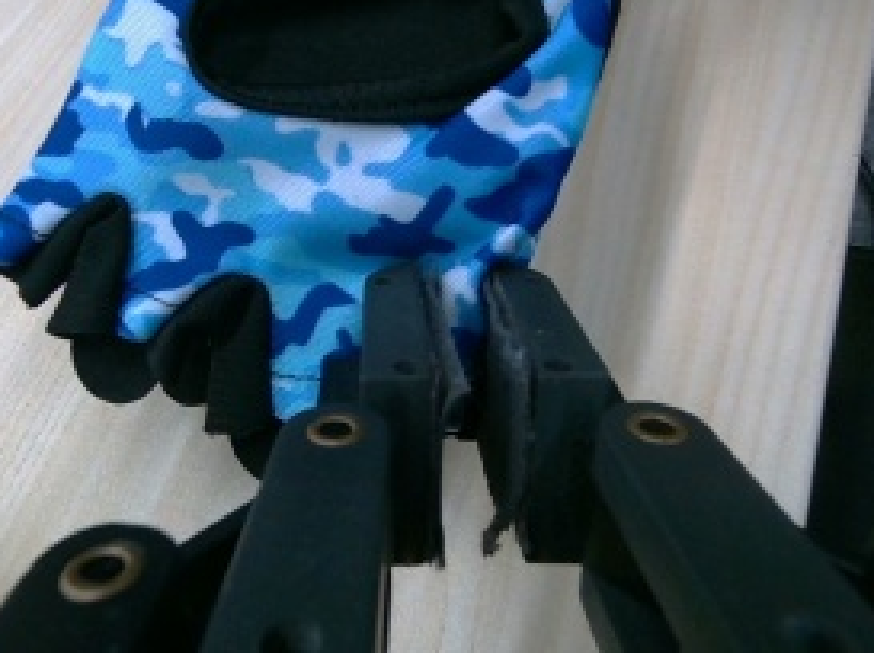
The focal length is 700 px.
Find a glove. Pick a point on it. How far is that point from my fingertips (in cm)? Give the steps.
Where the fingertips would meet: pixel (456, 315), depth ~ 11.4 cm
Glove: pixel (318, 126), depth ~ 9.2 cm
Ahead = object depth - fingertip depth = 9.2 - 11.4 = -2.2 cm
Right of the fingertips ~ -2.0 cm
Down from the fingertips ~ -2.6 cm
Total distance = sqrt(ahead**2 + right**2 + down**2) = sqrt((-2.2)**2 + (-2.0)**2 + (-2.6)**2) = 3.9 cm
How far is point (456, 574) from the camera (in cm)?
12.1
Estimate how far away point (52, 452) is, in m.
0.15
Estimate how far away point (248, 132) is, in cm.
9.3
